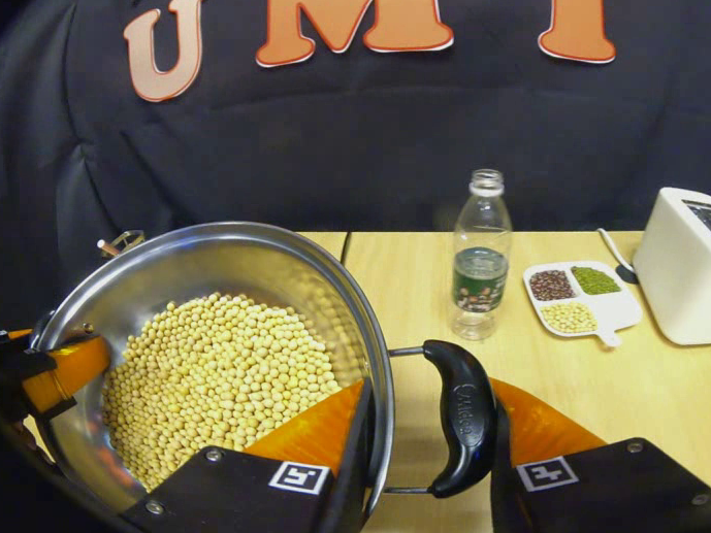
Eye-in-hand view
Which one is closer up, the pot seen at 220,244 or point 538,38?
pot seen at 220,244
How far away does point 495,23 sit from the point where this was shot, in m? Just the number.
0.355
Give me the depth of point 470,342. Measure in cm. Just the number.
37.4
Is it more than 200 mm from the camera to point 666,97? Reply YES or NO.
YES
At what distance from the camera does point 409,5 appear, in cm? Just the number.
36.0
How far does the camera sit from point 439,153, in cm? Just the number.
54.3
